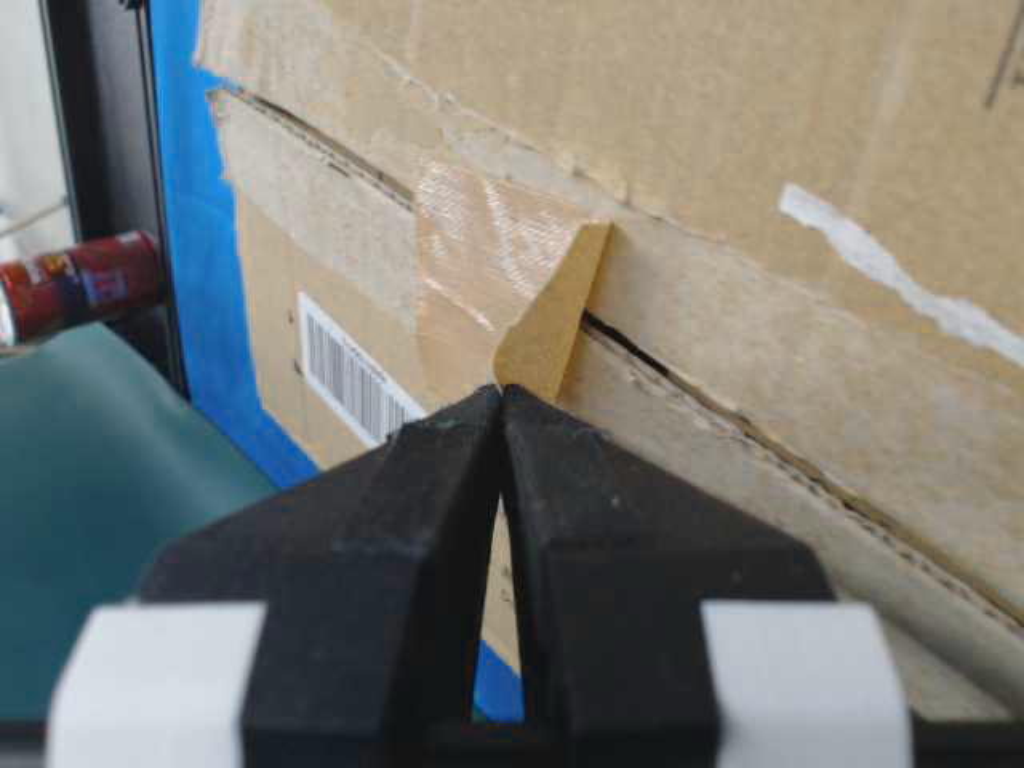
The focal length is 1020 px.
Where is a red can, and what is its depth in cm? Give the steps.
Position in the image: (71, 284)
Edges: (68, 249), (86, 322)
Size in pixels = √((86 − 68)² + (322 − 249)²) = 75 px
Real size ≈ 4.4 cm
Depth = focal length × real size / size in pixels = 1020 × 4.4 / 75 = 59.8 cm
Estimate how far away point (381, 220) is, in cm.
20.0
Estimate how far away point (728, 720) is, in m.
0.062
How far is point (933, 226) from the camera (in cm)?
10.9
